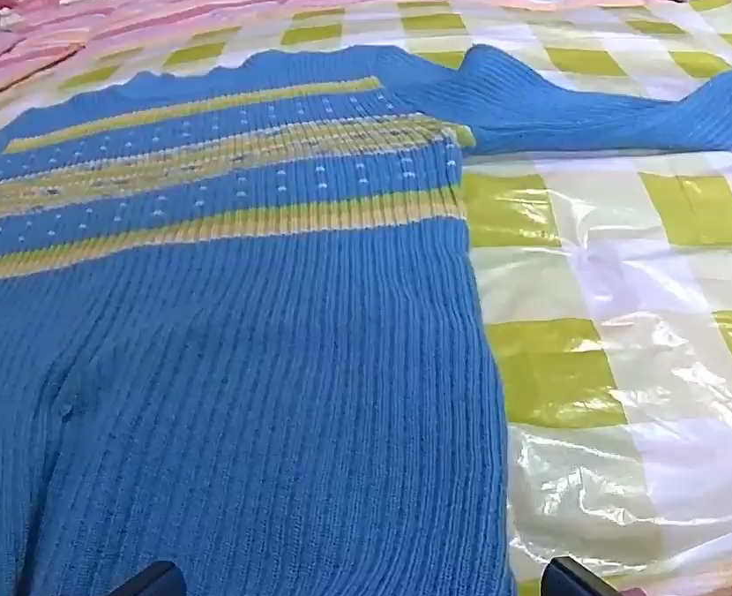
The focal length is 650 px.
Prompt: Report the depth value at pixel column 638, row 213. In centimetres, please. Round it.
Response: 32 centimetres

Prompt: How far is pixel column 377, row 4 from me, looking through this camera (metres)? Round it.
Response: 0.68 metres

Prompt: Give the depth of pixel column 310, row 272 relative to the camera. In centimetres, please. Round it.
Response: 28 centimetres

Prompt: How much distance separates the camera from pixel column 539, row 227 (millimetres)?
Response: 311 millimetres

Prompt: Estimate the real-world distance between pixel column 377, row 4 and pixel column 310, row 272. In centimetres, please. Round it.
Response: 51 centimetres

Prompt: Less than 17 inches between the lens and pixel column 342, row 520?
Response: yes

